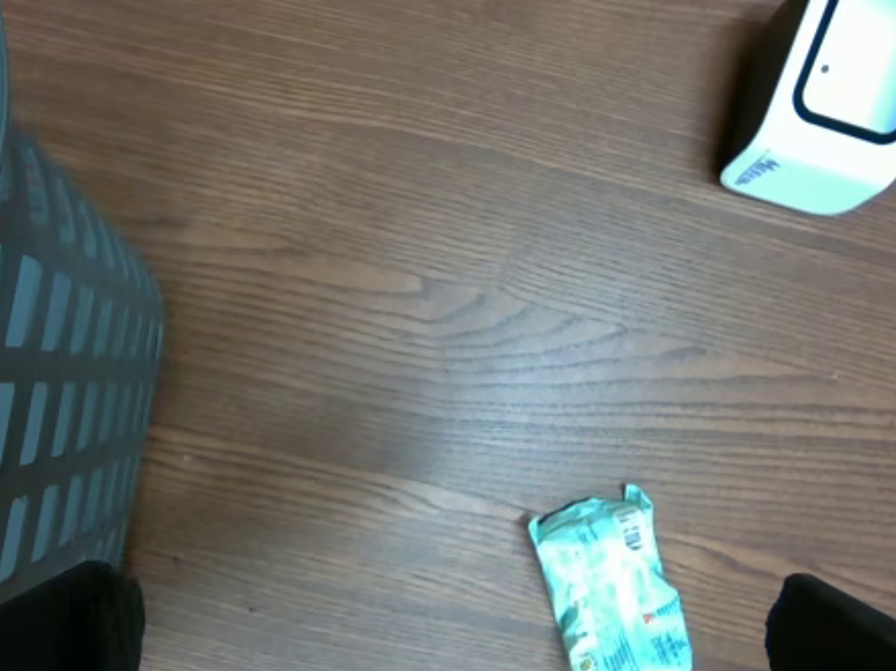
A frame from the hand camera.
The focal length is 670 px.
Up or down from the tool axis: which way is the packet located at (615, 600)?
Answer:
down
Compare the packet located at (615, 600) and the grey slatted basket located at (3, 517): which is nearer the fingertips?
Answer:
grey slatted basket
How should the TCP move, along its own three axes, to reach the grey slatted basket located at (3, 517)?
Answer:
left 0.132 m; down 0.053 m; forward 0.085 m
